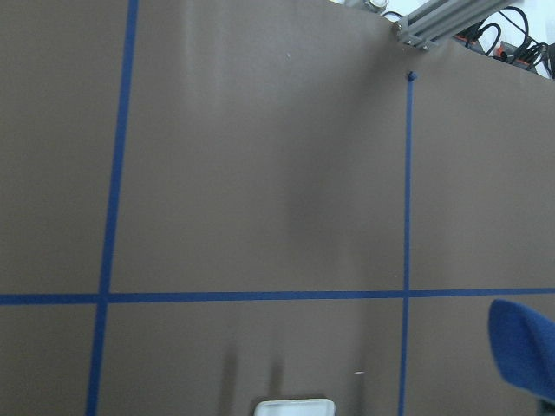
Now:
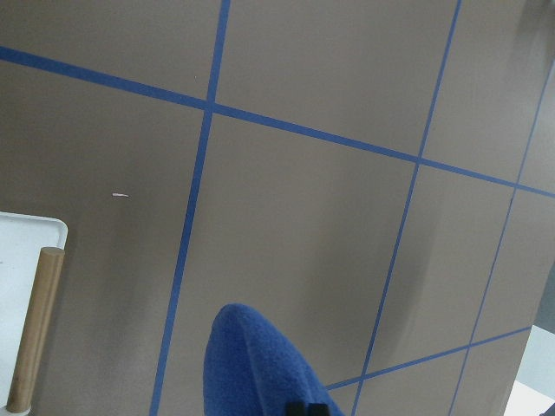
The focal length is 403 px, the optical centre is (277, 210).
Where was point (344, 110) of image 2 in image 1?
[444, 269]
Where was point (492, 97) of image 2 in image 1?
out of view
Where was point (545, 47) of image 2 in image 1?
out of view
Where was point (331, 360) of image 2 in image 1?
out of view
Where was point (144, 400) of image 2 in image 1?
out of view
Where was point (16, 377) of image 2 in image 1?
out of view
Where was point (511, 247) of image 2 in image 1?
out of view
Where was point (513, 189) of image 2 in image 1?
out of view
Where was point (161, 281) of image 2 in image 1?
out of view
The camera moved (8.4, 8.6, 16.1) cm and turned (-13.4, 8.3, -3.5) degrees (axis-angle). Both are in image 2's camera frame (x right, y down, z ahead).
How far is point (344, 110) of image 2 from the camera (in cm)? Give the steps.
In image 1: (444, 269)
Lens distortion: small
Corrected for the turn = (444, 269) rotated by (13.4, -8.3, 3.5) degrees = (377, 181)
Disparity in y = 181 − 110 = 71 px
Pixels from centre = 181 − 210 = -29 px
Depth = (focal length × move down − pixels from centre × move ahead) ÷ disparity = (403 × 8.6 − (-29) × 16.1) ÷ 71 = (3465.8 − (-466.9)) ÷ 71 = 3932.7 ÷ 71 = 55.4 cm
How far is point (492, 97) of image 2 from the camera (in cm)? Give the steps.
In image 1: out of view, so can't triangulate
Depth ≈ 77.9 cm
